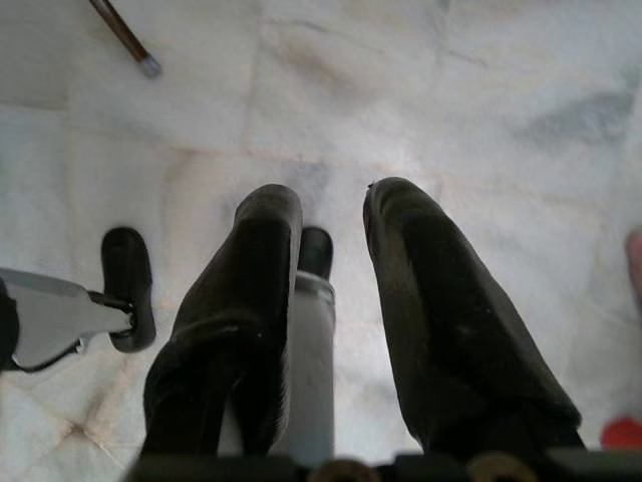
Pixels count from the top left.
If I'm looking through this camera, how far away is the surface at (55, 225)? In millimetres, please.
about 637 mm

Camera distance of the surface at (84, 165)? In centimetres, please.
about 63.0 cm

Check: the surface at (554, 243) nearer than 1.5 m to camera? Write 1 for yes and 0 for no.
1

